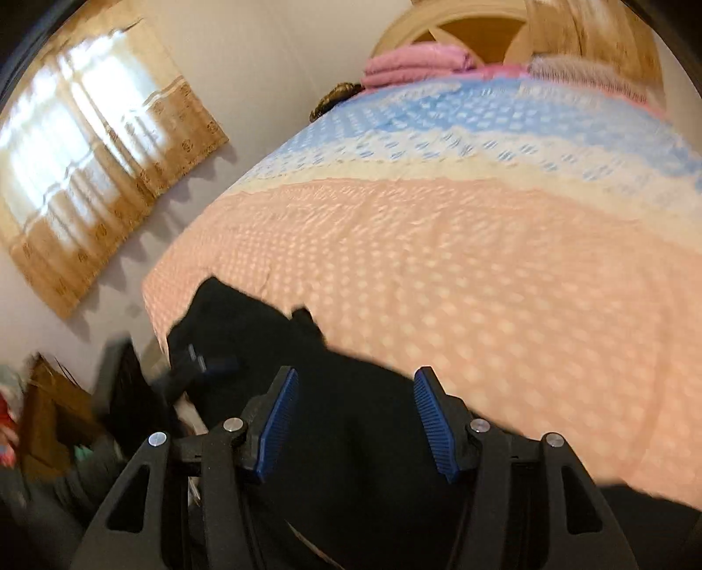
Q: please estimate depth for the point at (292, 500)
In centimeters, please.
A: 15.8 centimeters
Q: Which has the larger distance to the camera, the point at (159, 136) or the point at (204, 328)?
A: The point at (159, 136)
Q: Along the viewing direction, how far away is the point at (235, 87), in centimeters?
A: 124.3 centimeters
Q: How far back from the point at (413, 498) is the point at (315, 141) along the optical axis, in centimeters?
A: 60.6 centimeters
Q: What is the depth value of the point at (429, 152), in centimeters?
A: 42.2 centimeters
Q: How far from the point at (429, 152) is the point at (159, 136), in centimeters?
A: 153.0 centimeters
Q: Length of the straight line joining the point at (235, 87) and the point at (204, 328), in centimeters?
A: 184.5 centimeters
